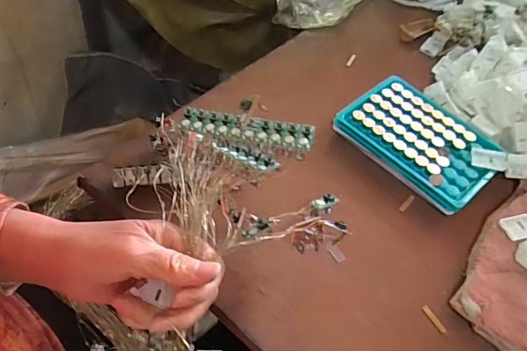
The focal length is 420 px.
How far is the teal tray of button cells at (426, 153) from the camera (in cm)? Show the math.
Edges: (360, 95), (483, 187)
Real size: about 14.2 cm
Size in the image = sqrt((483 - 360)^2 + (187 - 95)^2) = 154 px
Depth = focal length * real size / size in the image = 420 * 14.2 / 154 = 38.7 cm
